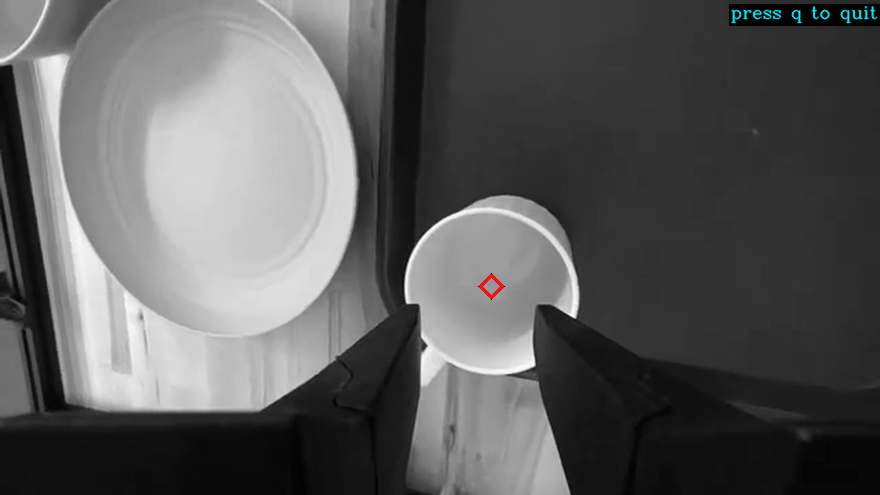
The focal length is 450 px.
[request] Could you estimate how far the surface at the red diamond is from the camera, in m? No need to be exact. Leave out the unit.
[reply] 0.31
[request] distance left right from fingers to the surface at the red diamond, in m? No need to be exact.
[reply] 0.02 to the right
